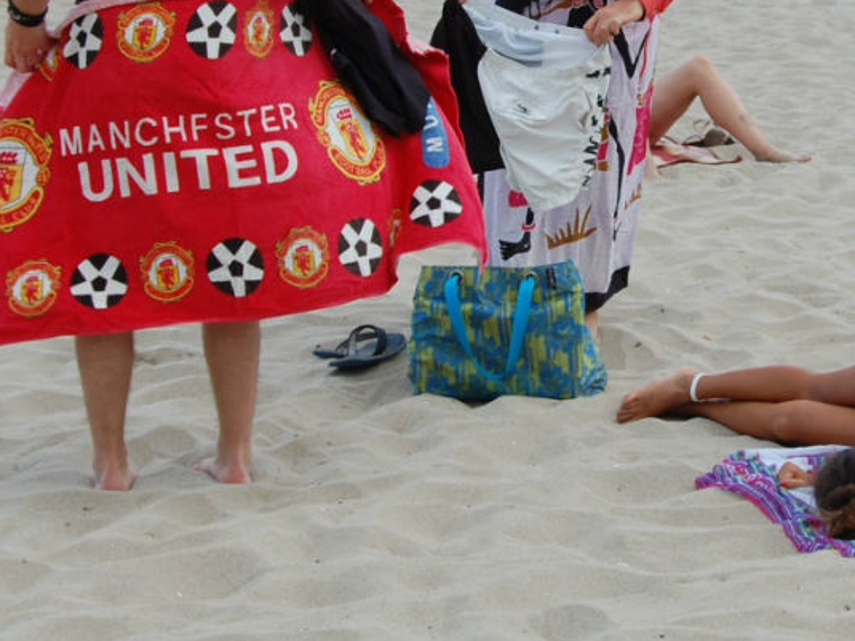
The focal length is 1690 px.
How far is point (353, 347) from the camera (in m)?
4.738
